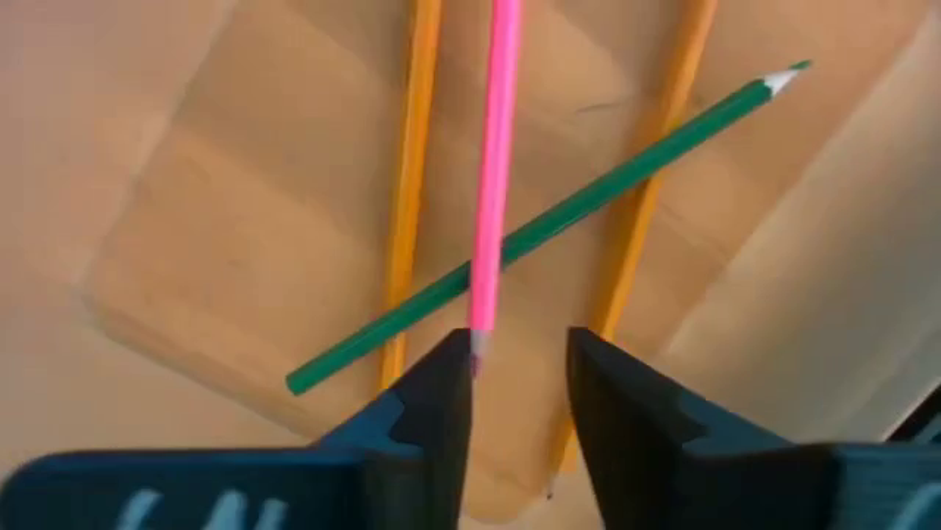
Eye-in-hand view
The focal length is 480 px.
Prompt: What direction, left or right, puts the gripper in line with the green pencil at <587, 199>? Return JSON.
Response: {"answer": "right"}

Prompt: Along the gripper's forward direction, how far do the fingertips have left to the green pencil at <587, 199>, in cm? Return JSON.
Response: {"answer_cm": 4.7}

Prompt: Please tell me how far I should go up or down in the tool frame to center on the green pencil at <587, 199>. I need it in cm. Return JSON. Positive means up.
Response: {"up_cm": 2.4}

